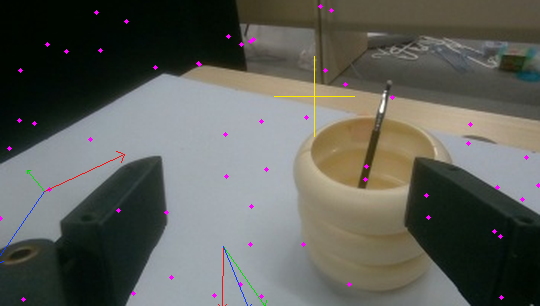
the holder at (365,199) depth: 18.6 centimetres.
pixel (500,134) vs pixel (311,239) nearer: Pixel (311,239).
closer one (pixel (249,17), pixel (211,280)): Pixel (211,280).
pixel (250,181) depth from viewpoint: 35.5 centimetres.
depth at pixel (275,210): 31.8 centimetres.
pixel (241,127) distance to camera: 44.6 centimetres.
